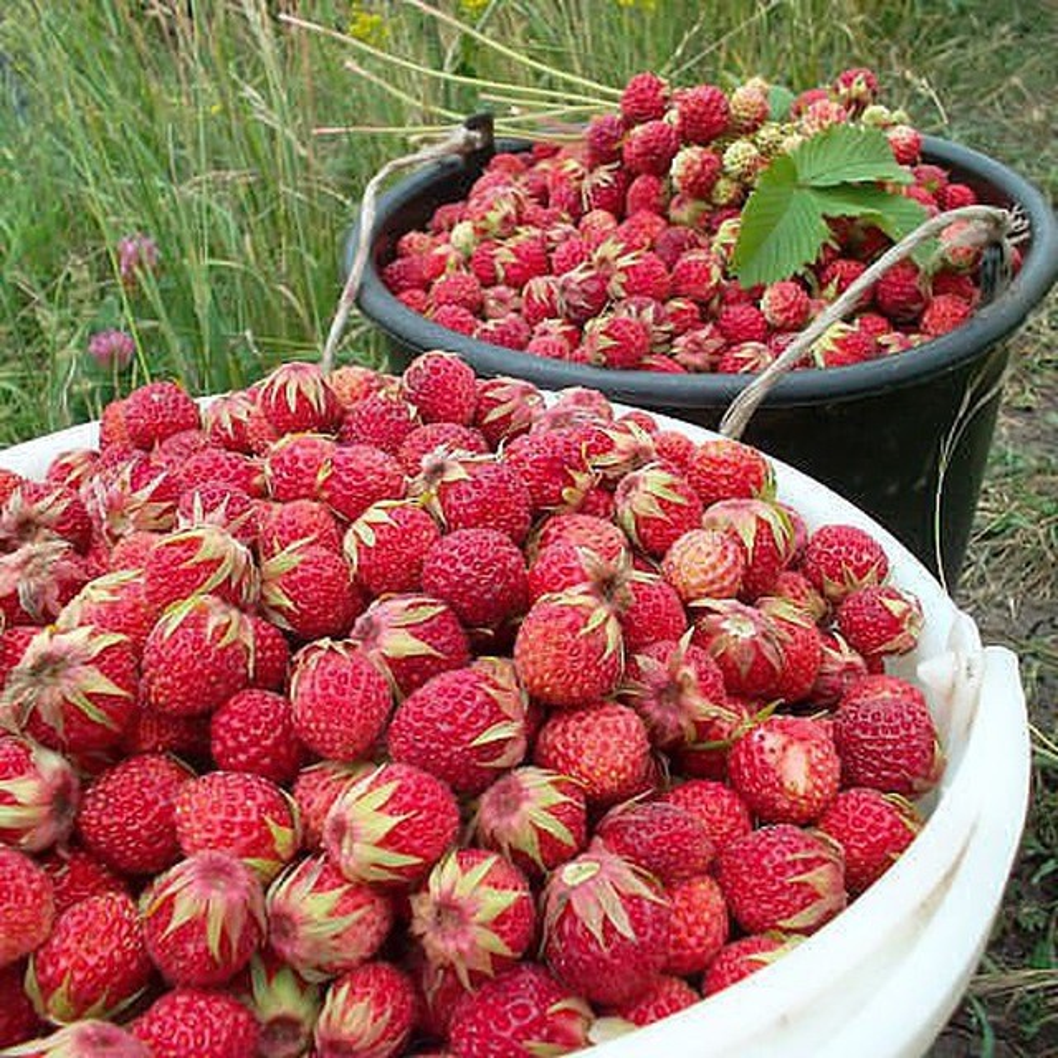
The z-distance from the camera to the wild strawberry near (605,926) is 26.8 cm.
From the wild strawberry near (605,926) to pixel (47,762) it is 7.9 cm.
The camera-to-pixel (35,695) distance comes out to 28.5 cm.
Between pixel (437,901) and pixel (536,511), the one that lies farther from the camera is pixel (536,511).
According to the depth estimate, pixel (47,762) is 28.2 cm from the camera.
